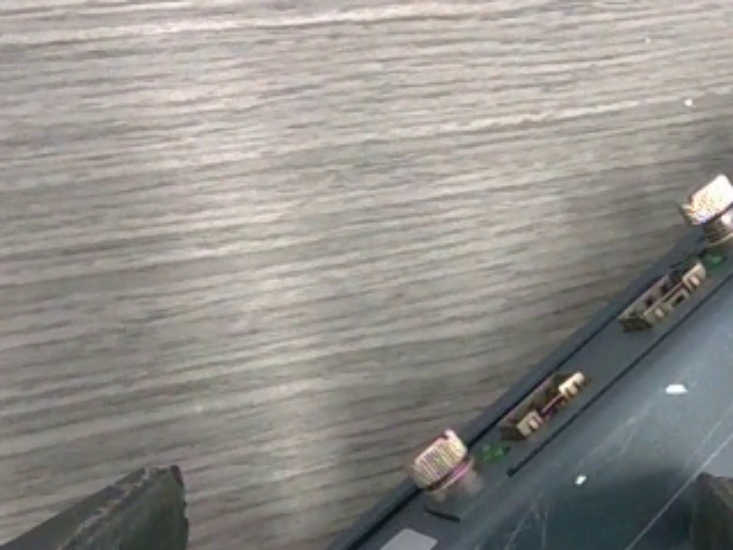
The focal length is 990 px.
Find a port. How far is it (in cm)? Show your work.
Pixel: (548, 399)
Endpoints: (507, 437), (578, 372)
Span in the image = sqrt((578 - 507)**2 + (437 - 372)**2) = 96 px
True span ~ 1.6 cm
Distance from the camera = focal length * true span / span in the image = 990 * 1.6 / 96 = 16.5 cm
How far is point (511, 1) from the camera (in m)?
0.20
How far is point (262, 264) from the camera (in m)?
0.18
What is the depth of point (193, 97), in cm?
17.5
